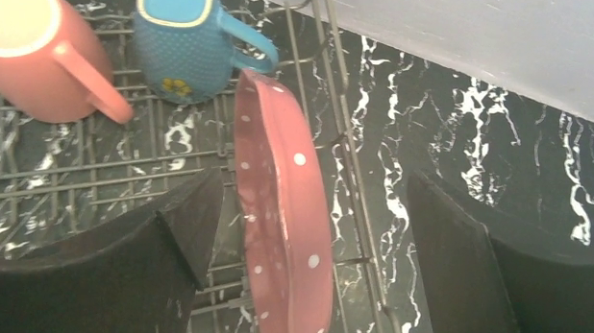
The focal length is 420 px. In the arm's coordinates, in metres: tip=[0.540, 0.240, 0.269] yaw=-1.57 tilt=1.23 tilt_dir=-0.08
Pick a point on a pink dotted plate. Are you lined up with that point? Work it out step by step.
Pink dotted plate: pixel (281, 187)
Where the gripper would land if it went straight down: (279, 195)
Gap right in the image ≈ 0.001 m
Gap up in the image ≈ 0.003 m
Image right, in the arm's axes = (cos(yaw), sin(yaw)) = (cos(-1.57), sin(-1.57)) = (0.001, -1.000)
Image up, in the arm's axes = (-sin(yaw), cos(yaw)) = (1.000, 0.001)
Move = gap right * image right + gap up * image up = 0.001 * (0.001, -1.000) + 0.003 * (1.000, 0.001) = (0.003, -0.001) m
Goal = tip + move = (0.540, 0.240) + (0.003, -0.001) = (0.543, 0.239) m
Distance to move = sqrt(0.003^2 + (-0.001)^2) = 0.003 m
Lined up (within 0.02 m)? 0.003 < 0.02, so yes
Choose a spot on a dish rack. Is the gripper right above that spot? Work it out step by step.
Dish rack: pixel (20, 179)
Where the gripper would land if it went straight down: (279, 195)
Gap right in the image ≈ -0.188 m
Gap up in the image ≈ 0.039 m
Image right, in the arm's axes = (cos(yaw), sin(yaw)) = (cos(-1.57), sin(-1.57)) = (0.001, -1.000)
Image up, in the arm's axes = (-sin(yaw), cos(yaw)) = (1.000, 0.001)
Move = gap right * image right + gap up * image up = -0.188 * (0.001, -1.000) + 0.039 * (1.000, 0.001) = (0.039, 0.188) m
Goal = tip + move = (0.540, 0.240) + (0.039, 0.188) = (0.579, 0.428) m
Distance to move = sqrt(0.039^2 + 0.188^2) = 0.192 m
Lined up (within 0.02 m)? 0.192 >= 0.02, so no
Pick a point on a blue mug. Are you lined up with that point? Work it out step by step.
Blue mug: pixel (190, 58)
Where the gripper would land if it went straight down: (279, 195)
Gap right in the image ≈ -0.056 m
Gap up in the image ≈ 0.118 m
Image right, in the arm's axes = (cos(yaw), sin(yaw)) = (cos(-1.57), sin(-1.57)) = (0.001, -1.000)
Image up, in the arm's axes = (-sin(yaw), cos(yaw)) = (1.000, 0.001)
Move = gap right * image right + gap up * image up = -0.056 * (0.001, -1.000) + 0.118 * (1.000, 0.001) = (0.118, 0.056) m
Goal = tip + move = (0.540, 0.240) + (0.118, 0.056) = (0.658, 0.296) m
Distance to move = sqrt(0.118^2 + 0.056^2) = 0.131 m
Lined up (within 0.02 m)? 0.131 >= 0.02, so no
